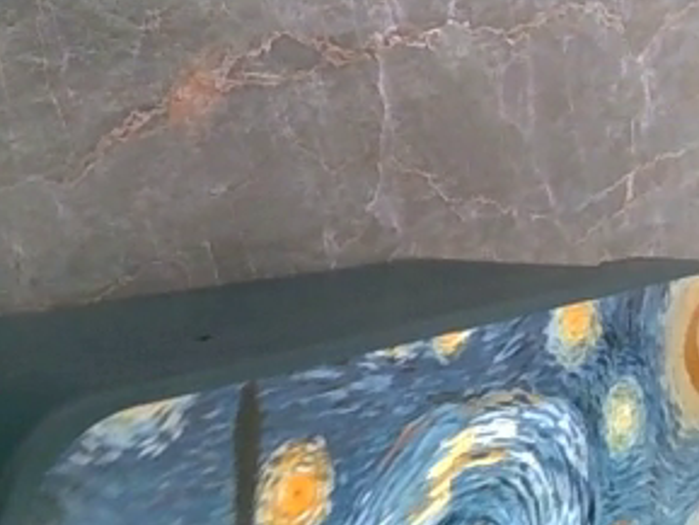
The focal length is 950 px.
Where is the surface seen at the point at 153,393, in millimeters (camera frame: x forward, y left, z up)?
(102, 21, -14)

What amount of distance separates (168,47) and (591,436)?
4.34 inches

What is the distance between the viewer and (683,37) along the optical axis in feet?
1.223

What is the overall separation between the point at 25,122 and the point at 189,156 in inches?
1.51

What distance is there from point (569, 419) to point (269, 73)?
0.328 ft

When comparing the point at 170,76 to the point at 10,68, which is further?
the point at 170,76

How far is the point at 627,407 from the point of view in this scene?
7.15 inches

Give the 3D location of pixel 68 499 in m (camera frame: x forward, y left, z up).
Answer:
(0.095, 0.028, -0.024)

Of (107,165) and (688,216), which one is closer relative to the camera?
(107,165)

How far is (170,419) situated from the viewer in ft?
0.338

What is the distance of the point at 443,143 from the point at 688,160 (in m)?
0.159

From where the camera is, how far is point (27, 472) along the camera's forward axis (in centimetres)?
9.2

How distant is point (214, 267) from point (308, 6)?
0.067 metres

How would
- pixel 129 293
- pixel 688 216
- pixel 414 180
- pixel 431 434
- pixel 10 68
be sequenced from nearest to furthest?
pixel 431 434 → pixel 10 68 → pixel 129 293 → pixel 414 180 → pixel 688 216

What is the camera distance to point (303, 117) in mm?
221

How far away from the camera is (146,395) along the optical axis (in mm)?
101

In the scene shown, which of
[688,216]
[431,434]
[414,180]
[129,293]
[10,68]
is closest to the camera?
[431,434]

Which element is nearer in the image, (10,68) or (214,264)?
(10,68)

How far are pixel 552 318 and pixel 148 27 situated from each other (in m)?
0.097

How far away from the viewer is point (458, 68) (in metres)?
0.266

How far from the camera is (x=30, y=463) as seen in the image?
92 mm

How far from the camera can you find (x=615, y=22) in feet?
1.090

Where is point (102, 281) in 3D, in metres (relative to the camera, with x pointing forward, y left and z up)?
(0.182, 0.048, -0.004)
